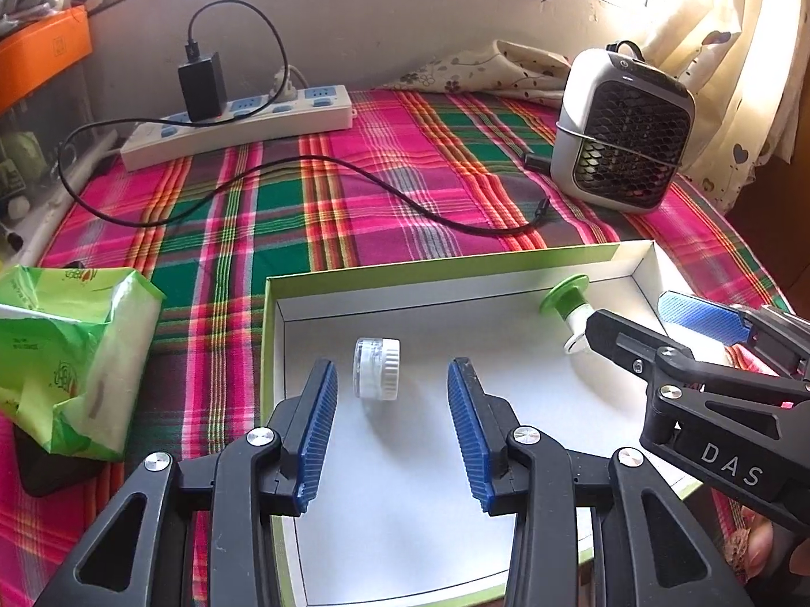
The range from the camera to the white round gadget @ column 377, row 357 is 0.14 m.
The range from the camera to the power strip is 0.32 m.
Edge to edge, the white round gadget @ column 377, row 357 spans 0.02 m.
